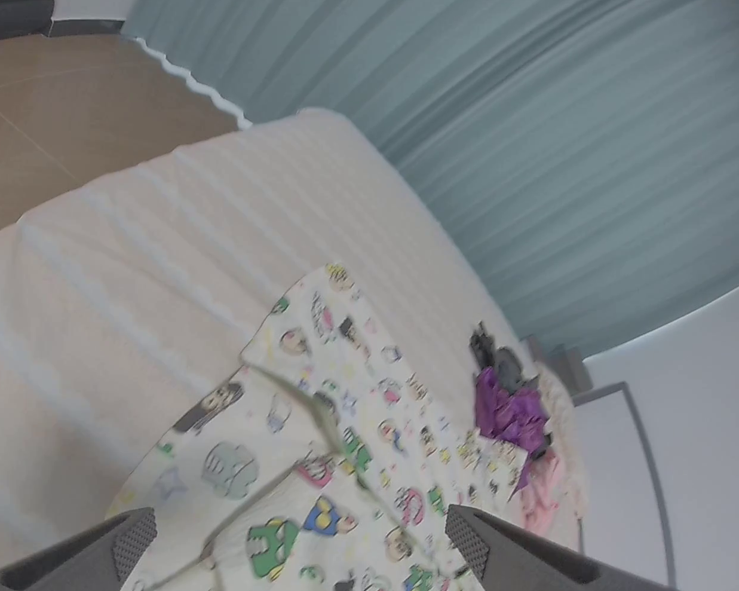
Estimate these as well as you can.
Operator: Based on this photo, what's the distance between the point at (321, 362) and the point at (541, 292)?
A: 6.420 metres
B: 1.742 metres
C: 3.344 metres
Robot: B
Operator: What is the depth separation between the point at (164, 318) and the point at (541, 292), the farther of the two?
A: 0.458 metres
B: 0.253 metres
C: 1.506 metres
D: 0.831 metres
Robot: C
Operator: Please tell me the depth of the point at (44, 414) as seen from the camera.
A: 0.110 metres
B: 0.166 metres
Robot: A
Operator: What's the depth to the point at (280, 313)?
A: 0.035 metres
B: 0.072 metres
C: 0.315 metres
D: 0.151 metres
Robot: C
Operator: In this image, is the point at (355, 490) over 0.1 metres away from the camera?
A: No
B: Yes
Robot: B
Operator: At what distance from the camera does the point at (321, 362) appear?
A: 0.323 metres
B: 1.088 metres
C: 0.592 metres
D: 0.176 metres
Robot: A
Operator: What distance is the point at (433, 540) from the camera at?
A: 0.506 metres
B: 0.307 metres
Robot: B
